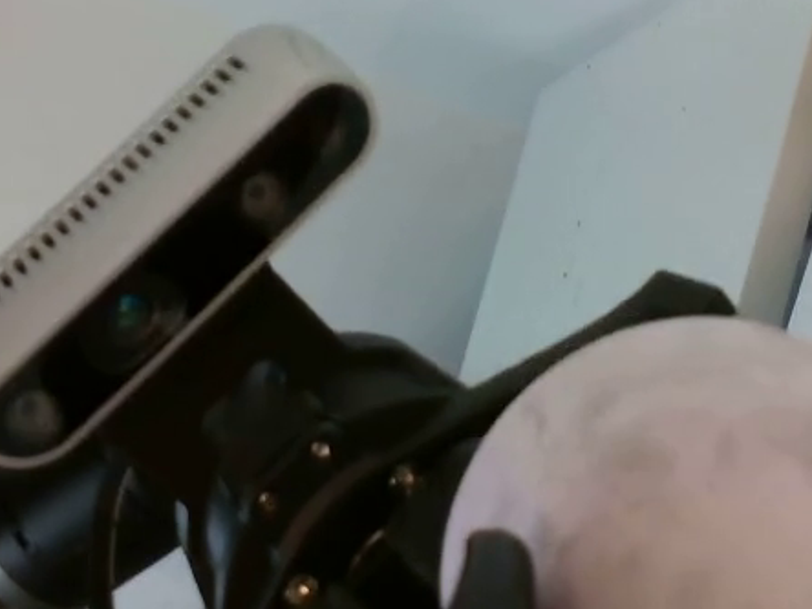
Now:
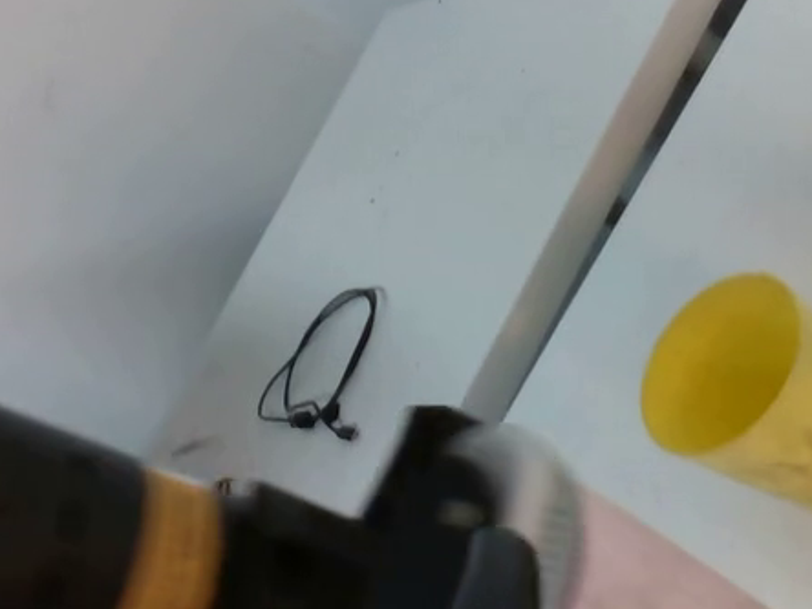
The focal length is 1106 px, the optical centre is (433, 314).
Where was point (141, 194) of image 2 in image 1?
[352, 324]
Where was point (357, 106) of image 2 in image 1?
[532, 189]
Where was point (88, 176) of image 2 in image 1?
hidden
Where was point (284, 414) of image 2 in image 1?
hidden
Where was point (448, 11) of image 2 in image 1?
[598, 74]
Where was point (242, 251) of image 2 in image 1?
[457, 356]
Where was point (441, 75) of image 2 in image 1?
[605, 137]
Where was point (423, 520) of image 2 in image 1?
moved
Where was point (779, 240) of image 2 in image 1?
out of view
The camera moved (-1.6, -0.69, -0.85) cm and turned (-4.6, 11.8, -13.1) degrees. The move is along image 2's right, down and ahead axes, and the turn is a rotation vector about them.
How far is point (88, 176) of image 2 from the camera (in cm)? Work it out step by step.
Match in image 1: hidden, so can't triangulate
Estimated depth ≈ 135.6 cm
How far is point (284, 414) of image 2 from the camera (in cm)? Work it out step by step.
Match in image 1: hidden, so can't triangulate
Estimated depth ≈ 94.9 cm
